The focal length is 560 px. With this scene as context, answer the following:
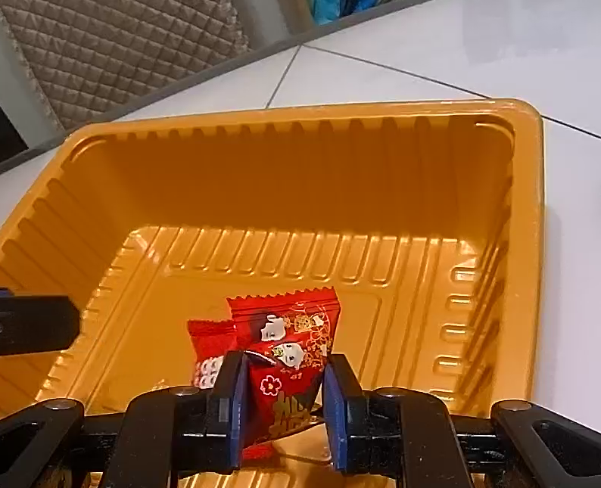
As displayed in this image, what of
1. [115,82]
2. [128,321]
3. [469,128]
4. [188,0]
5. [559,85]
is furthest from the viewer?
[115,82]

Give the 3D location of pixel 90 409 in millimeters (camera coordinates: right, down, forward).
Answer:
(-109, 87, 272)

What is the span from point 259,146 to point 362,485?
17.2cm

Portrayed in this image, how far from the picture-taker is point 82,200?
328mm

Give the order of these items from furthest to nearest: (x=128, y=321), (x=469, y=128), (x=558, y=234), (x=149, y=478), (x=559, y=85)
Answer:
1. (x=559, y=85)
2. (x=128, y=321)
3. (x=558, y=234)
4. (x=469, y=128)
5. (x=149, y=478)

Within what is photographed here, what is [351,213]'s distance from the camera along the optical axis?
29.3 centimetres

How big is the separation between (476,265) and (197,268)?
154mm

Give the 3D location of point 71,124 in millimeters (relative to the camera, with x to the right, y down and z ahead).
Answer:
(-462, -241, 1062)

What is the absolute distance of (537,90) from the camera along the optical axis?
34.1 centimetres

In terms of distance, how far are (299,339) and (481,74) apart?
29.5cm

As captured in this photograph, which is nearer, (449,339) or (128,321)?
(449,339)

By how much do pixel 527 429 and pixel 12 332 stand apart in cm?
13.1

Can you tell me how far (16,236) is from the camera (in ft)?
0.948

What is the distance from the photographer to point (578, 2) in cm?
39.9

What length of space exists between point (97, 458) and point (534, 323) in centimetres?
13.4

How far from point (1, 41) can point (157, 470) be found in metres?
1.375

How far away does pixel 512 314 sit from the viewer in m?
0.170

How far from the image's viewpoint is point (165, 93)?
0.475m

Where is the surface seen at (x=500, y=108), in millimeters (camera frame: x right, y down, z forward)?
(88, -59, 233)

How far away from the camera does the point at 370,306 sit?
0.878 feet

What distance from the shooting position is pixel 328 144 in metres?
0.272

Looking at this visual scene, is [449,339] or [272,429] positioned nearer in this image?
[272,429]

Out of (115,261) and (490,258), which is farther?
(115,261)
